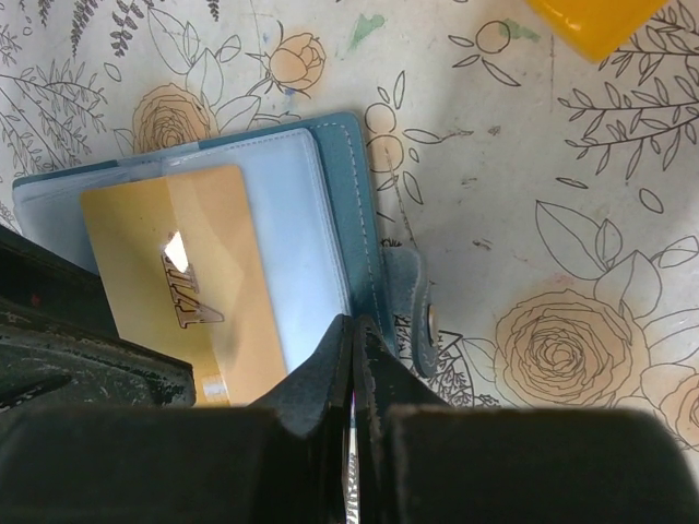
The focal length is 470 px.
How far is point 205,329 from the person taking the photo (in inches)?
6.46

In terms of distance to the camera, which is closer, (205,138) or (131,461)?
(131,461)

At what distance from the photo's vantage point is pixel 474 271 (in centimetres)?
13.7

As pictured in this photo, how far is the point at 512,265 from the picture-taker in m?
0.13

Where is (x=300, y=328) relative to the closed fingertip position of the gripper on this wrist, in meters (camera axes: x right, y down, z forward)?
(-0.017, 0.002, 0.007)

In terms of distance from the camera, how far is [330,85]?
0.464 feet

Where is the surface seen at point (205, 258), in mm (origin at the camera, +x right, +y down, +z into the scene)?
(-48, -1, 158)

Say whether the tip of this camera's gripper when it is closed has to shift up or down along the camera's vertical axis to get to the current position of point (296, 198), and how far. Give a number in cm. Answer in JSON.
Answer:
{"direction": "up", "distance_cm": 3.9}

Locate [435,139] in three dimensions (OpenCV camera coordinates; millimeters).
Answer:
(24, -35, 133)

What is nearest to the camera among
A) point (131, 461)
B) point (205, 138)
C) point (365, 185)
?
point (131, 461)

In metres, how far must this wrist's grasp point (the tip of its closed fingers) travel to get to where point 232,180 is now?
0.06

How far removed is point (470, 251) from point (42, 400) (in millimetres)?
123

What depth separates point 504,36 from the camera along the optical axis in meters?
0.12

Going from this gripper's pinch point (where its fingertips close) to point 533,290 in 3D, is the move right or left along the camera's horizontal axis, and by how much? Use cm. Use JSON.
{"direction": "right", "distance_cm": 5.0}

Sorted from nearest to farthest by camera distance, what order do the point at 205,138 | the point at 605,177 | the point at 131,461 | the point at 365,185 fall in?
the point at 131,461 → the point at 605,177 → the point at 365,185 → the point at 205,138

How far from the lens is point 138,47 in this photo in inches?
6.56

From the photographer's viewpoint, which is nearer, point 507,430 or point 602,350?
point 507,430

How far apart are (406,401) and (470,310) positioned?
2.62 inches

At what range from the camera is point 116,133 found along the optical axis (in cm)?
18.0

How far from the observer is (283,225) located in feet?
0.49

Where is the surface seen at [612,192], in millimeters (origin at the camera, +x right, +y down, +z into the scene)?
(67, -18, 118)

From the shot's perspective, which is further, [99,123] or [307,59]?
[99,123]

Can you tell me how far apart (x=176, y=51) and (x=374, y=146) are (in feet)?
0.26

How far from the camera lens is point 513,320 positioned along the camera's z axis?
136 millimetres

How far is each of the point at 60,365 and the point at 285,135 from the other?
0.286ft

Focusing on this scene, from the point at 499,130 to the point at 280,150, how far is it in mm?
63

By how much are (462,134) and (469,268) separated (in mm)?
38
